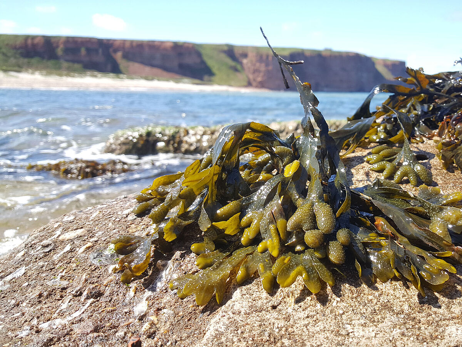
Operator: Now find how far the submerged rock @ column 182, row 139 is from the surface at column 403, row 101.
Robot: Roughly 1.9 metres
Operator: Distance of the submerged rock @ column 182, row 139 from the lens?
Robot: Roughly 4.1 metres
Operator: What's the depth to the surface at column 403, row 101?
Robot: Roughly 3.5 metres
Operator: Judging from the image, how far is the surface at column 446, row 248 from the surface at column 283, row 185?
Robot: Roughly 1.2 metres
Operator: Is the separation between the surface at column 252, row 138 and the camera under 2 metres? Answer yes or no.
Robot: No
Operator: what is distance of the surface at column 446, row 248 to the camera
Robot: Roughly 3.2 metres
Operator: Depth of the surface at column 283, row 185 from the viewer?
Robot: Roughly 3.3 metres
